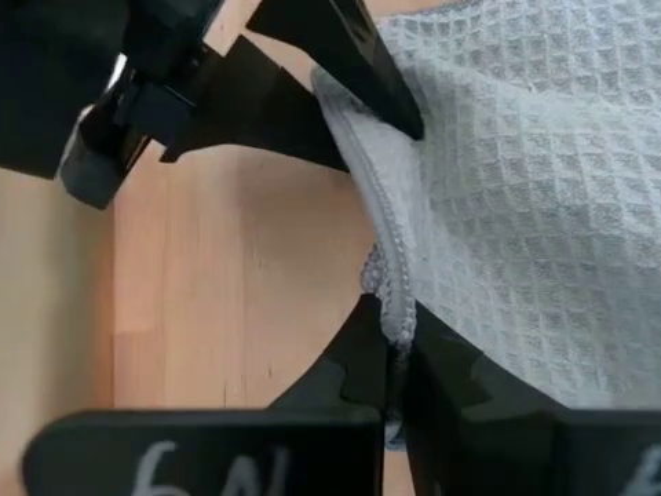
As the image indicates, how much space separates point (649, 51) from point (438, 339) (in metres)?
0.127

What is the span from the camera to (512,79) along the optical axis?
0.505 ft

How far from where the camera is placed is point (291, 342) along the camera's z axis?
0.187m

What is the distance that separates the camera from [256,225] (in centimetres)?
21.2

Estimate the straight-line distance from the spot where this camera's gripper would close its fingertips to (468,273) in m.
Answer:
0.044

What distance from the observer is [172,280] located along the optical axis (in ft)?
0.754

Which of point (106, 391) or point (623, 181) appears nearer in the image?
point (623, 181)

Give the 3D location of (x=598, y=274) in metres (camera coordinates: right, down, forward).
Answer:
(0.075, 0.008, 0.122)

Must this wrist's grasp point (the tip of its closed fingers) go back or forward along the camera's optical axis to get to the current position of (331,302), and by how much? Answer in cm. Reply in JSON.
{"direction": "forward", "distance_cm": 7.3}

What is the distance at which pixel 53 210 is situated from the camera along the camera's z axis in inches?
9.25

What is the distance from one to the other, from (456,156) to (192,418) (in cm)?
13.2

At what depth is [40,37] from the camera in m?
0.088

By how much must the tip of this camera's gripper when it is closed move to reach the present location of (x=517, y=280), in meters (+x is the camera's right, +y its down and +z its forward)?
(0.042, -0.009, 0.027)

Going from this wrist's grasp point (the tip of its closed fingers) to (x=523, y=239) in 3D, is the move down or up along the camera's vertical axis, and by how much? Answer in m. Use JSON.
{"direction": "up", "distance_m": 0.022}

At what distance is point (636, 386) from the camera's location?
0.118m

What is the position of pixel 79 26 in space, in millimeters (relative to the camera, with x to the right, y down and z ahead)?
(-50, -44, 90)

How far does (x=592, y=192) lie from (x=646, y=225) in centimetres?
1.6

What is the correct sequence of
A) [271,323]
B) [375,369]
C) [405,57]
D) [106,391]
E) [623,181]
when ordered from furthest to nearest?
[106,391] → [271,323] → [405,57] → [623,181] → [375,369]

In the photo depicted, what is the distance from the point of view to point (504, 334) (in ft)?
0.432

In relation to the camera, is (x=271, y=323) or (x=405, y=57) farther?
(x=271, y=323)

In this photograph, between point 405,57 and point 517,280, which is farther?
point 405,57

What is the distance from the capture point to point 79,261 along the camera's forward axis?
9.42 inches

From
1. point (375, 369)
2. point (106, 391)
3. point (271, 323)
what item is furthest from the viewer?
point (106, 391)

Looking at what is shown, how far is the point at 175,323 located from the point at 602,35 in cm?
21.2

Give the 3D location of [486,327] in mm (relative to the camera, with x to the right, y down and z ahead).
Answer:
(47, 24, 133)

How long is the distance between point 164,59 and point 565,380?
0.153m

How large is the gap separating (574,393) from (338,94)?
0.120 m
